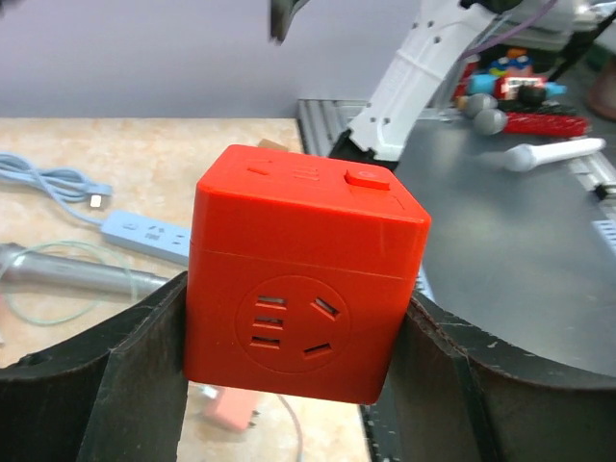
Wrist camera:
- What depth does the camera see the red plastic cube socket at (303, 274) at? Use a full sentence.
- Relative to the camera, the red plastic cube socket at (303, 274) sits at a depth of 10 cm.
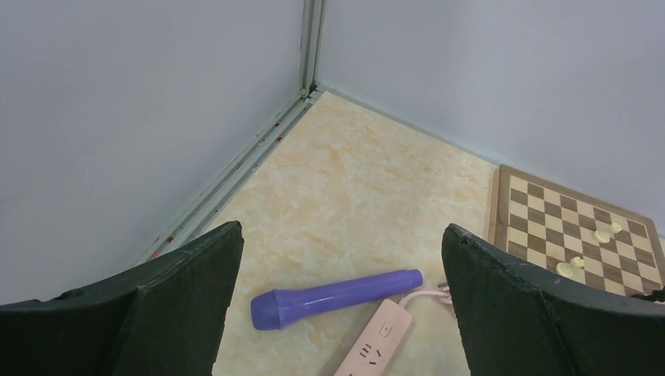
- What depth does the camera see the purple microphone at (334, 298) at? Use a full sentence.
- Relative to the camera, the purple microphone at (334, 298) sits at a depth of 44 cm.
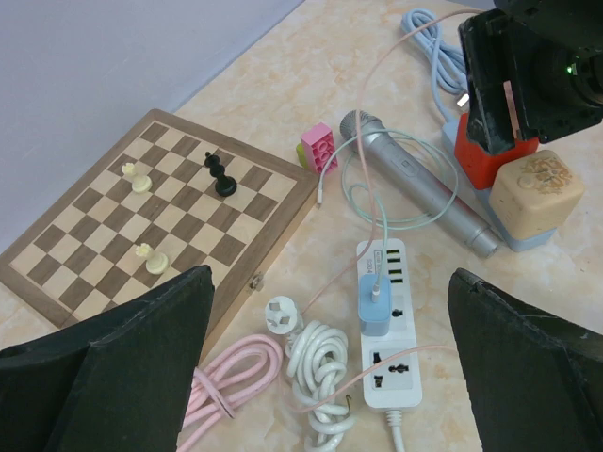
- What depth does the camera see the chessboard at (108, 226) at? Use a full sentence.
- Relative to the camera, the chessboard at (108, 226) sits at a depth of 49 cm.
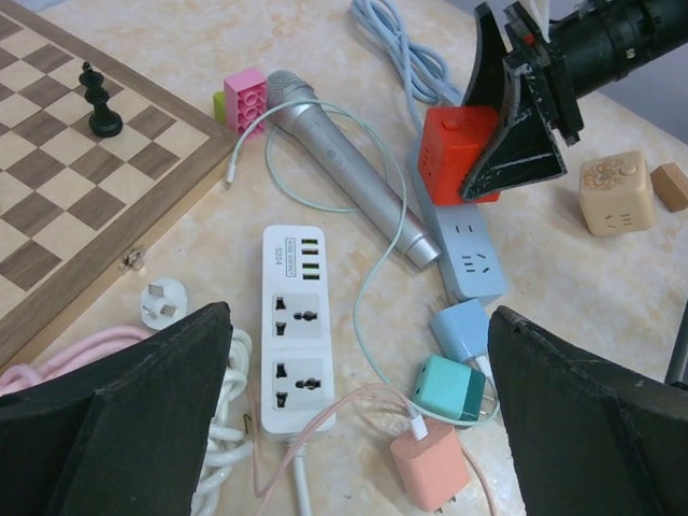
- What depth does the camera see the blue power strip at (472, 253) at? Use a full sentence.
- Relative to the camera, the blue power strip at (472, 253) sits at a depth of 40 cm.
